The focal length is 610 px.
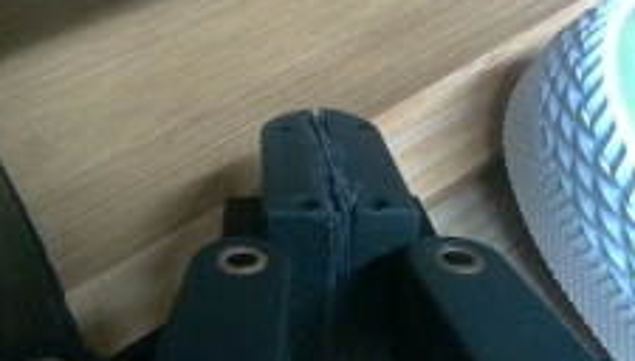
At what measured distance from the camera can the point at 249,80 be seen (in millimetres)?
135

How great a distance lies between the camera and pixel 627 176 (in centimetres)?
9.5

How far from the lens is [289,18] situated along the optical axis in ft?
0.482

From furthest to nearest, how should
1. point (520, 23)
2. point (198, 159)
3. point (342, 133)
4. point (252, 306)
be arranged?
point (520, 23) > point (198, 159) > point (342, 133) > point (252, 306)

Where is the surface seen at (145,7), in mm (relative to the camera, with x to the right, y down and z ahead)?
(-42, -42, 144)

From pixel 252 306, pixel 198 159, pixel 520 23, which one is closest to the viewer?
pixel 252 306

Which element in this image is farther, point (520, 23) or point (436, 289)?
point (520, 23)

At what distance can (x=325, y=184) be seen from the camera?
0.271 feet

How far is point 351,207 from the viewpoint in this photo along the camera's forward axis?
7.9cm

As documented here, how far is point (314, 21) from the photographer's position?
0.147 m

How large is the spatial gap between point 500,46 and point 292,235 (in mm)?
88

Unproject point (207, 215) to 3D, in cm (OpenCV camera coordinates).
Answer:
(-2.1, 0.6, 11.3)

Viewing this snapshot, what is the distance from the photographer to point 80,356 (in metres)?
0.058

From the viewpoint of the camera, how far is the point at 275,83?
0.446 ft

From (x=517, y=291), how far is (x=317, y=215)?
2.4cm

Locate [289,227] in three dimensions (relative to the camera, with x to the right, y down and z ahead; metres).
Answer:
(-0.004, 0.006, 0.077)

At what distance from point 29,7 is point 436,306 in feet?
0.403

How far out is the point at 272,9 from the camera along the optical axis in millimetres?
148

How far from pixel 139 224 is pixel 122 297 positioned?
0.058ft

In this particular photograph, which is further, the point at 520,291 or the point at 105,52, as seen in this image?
the point at 105,52

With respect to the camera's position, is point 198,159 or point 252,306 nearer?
point 252,306

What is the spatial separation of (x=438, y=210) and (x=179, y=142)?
0.055m
